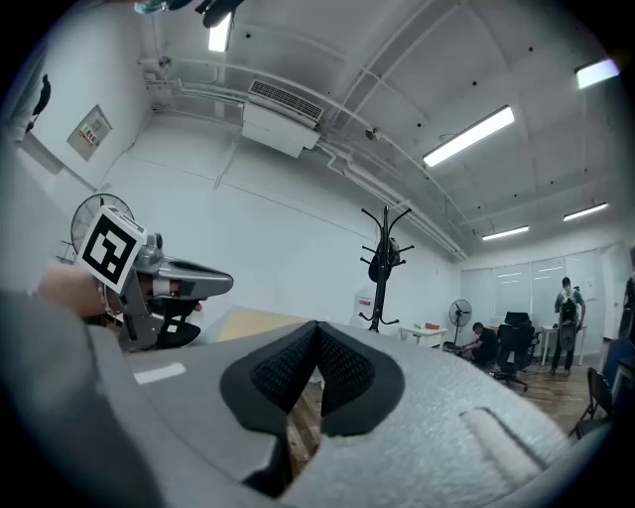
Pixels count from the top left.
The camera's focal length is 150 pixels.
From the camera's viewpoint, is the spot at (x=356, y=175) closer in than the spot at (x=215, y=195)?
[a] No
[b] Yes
[a] No
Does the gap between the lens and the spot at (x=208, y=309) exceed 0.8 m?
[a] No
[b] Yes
[b] Yes
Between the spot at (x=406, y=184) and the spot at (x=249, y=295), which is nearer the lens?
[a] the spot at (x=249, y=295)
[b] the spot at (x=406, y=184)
[a] the spot at (x=249, y=295)
